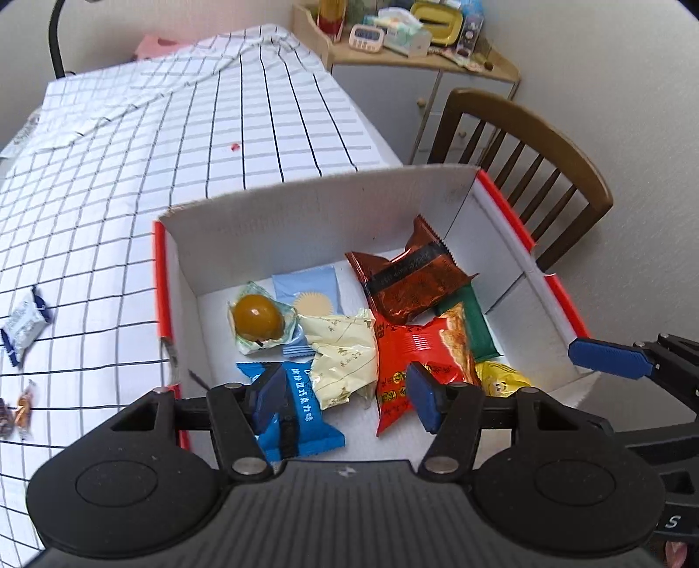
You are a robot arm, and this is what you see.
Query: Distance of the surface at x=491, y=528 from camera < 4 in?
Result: yep
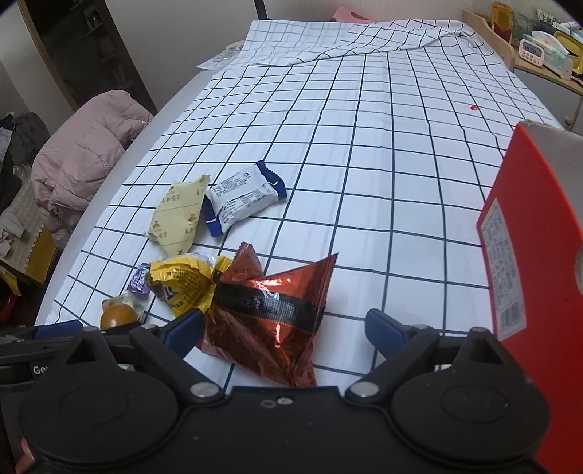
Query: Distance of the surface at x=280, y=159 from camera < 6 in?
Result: nope
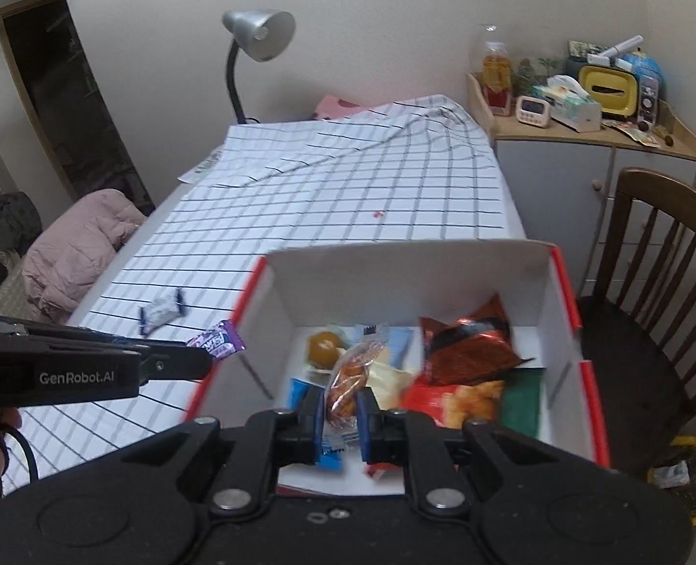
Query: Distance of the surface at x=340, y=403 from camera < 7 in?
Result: yep
